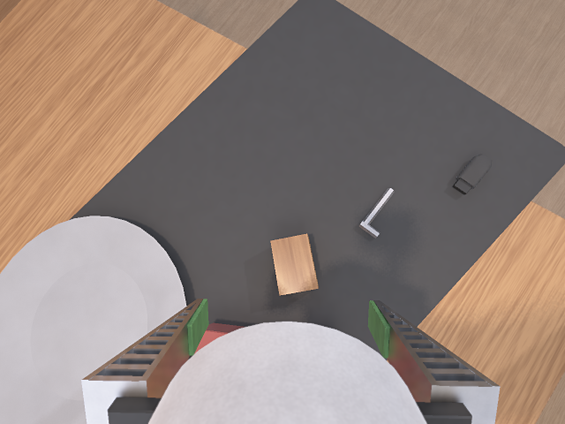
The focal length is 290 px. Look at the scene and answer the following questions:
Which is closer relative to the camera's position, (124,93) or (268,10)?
(124,93)

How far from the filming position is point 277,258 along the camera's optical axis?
0.883 ft

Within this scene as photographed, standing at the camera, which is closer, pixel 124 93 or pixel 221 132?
pixel 221 132

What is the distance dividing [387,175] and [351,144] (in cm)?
5.1

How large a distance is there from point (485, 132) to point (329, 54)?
19.2cm

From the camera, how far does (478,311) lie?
26.3cm

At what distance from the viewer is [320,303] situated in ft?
0.928

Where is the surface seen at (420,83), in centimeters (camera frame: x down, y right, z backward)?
(-14.2, 15.3, -31.9)

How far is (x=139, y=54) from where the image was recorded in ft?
1.268

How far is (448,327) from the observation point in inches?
10.36

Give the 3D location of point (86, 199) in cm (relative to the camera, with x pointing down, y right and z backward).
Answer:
(-1.5, -23.7, -34.8)

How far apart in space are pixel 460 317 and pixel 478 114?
0.679ft

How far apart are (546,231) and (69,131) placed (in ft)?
1.794

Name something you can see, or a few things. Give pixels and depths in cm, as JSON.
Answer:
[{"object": "hex key", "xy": [374, 213], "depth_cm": 28.8}, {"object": "plate", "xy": [77, 312], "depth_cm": 31.2}, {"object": "block", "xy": [294, 264], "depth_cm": 26.6}]

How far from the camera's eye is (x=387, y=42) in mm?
337

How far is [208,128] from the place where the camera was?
0.345m

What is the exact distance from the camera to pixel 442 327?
264mm
